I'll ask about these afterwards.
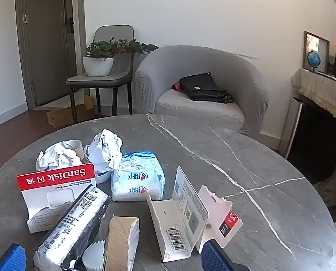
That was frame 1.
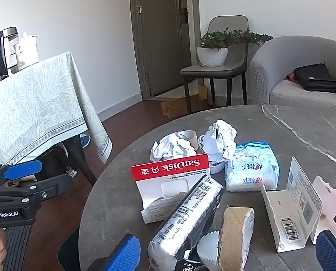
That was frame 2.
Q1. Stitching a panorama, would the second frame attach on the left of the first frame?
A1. Yes.

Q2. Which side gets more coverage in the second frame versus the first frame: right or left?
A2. Left.

